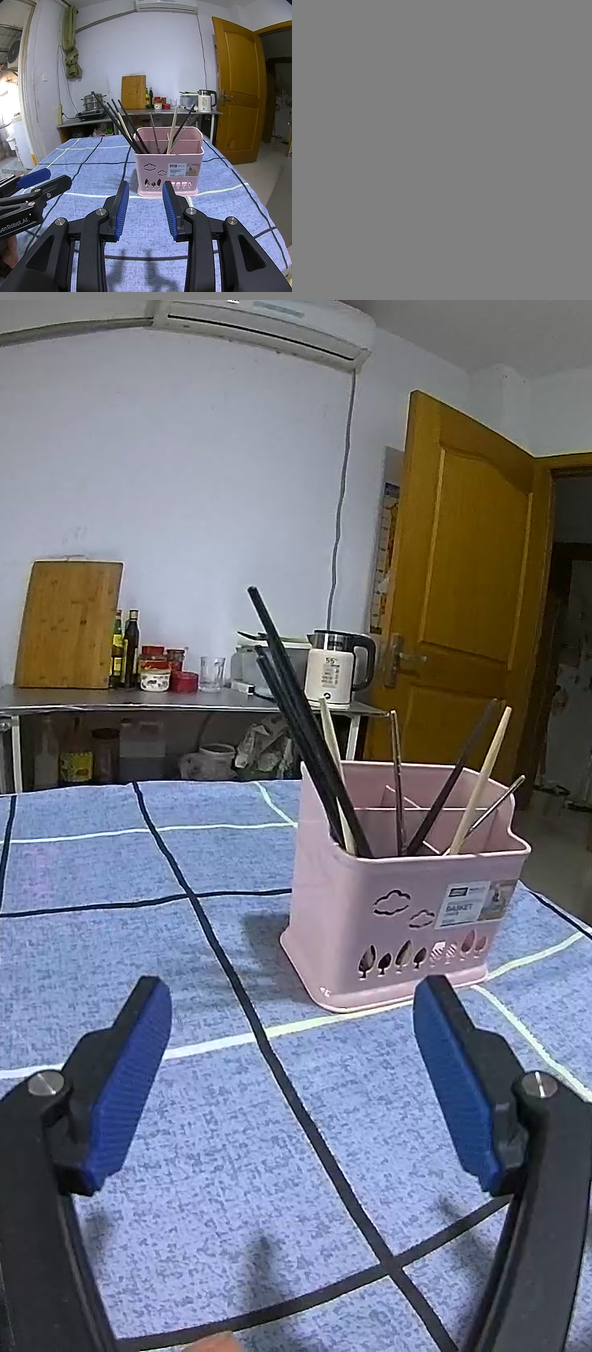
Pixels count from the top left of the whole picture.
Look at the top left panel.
depth at the pink basket at 168,171: 28 centimeters
farther from viewpoint the surface at 51,76 vs the surface at 253,155: the surface at 253,155
the surface at 150,126 depth from viewpoint: 170 centimeters
the surface at 51,76 to the pink basket at 168,171 straight line: 164 centimeters
the surface at 108,53 distance from lens: 149 centimeters
the surface at 40,157 depth (from camera): 117 centimeters
